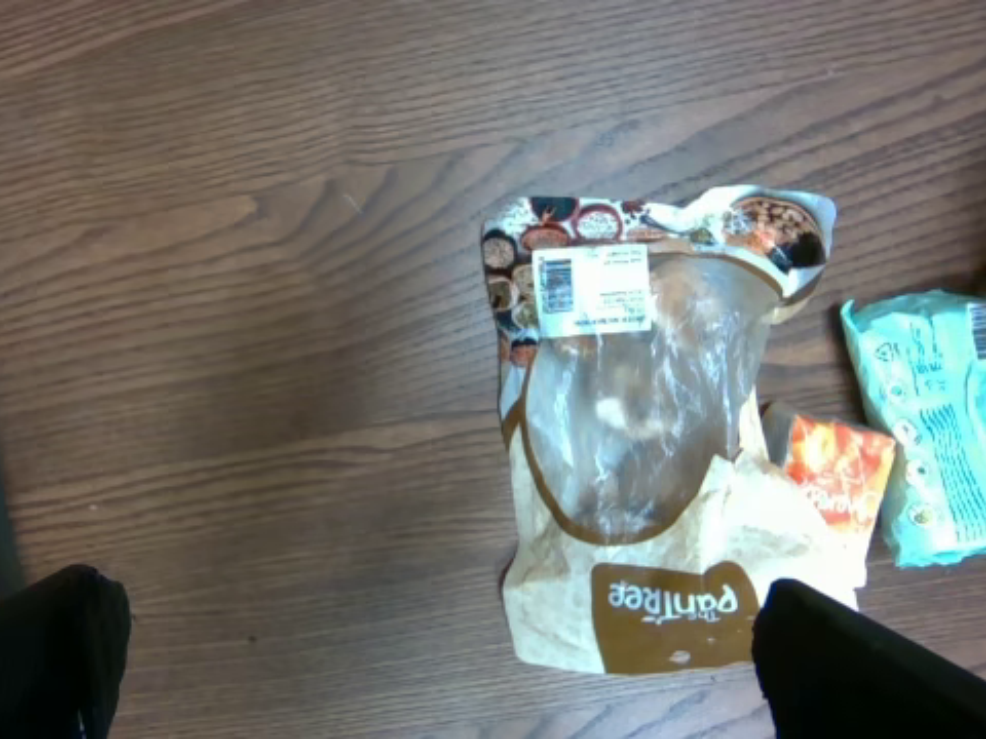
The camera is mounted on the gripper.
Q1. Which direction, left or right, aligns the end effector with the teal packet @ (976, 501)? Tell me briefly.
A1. Right, I think.

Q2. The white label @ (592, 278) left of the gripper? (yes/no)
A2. No

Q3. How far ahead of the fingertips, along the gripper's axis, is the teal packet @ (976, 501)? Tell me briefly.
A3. 16.5 centimetres ahead.

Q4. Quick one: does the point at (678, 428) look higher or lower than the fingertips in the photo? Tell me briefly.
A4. The point at (678, 428) is higher in the photo.

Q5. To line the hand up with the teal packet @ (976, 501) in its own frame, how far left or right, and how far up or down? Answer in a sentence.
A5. Move 23.9 centimetres right and 10.7 centimetres down.

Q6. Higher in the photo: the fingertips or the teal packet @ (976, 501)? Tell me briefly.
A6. In the photo, the teal packet @ (976, 501) appears higher than the fingertips.

